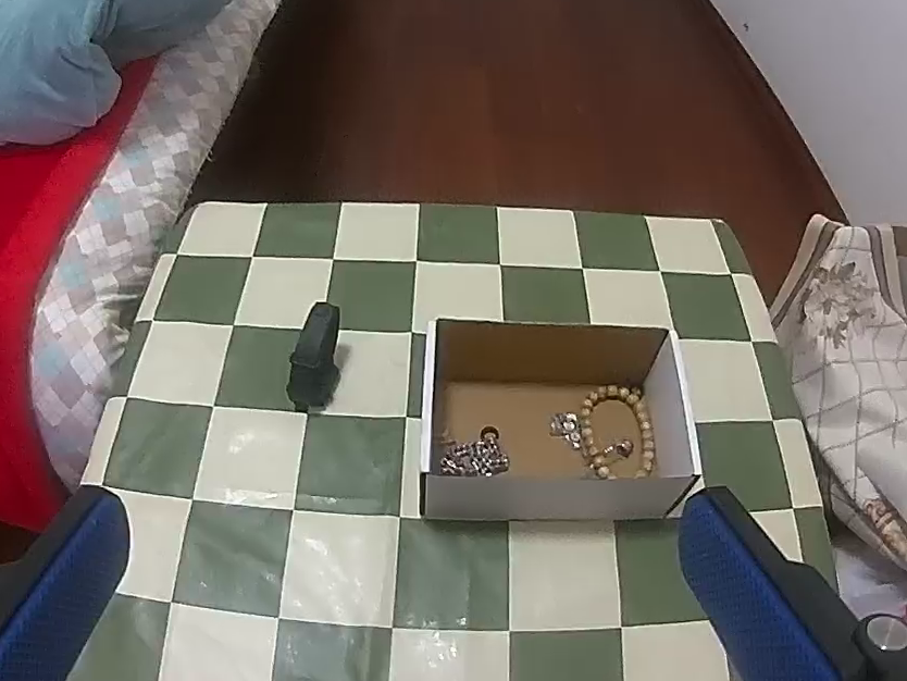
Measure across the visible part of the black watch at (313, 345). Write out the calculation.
Real span ≈ 8.2 cm
Edge pixels: (312, 411), (314, 304)
Apparent span = √((314 - 312)² + (411 - 304)²) = 107 px
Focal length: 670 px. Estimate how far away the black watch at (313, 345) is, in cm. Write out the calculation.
Depth = focal length · real span / apparent span = 670 · 8.2 / 107 = 51.3 cm
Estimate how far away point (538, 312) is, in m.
0.563
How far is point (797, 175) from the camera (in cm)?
137.5
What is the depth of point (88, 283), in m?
0.577
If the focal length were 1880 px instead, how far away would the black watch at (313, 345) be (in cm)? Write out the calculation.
Depth = focal length · real span / apparent span = 1880 · 8.2 / 107 = 144.1 cm
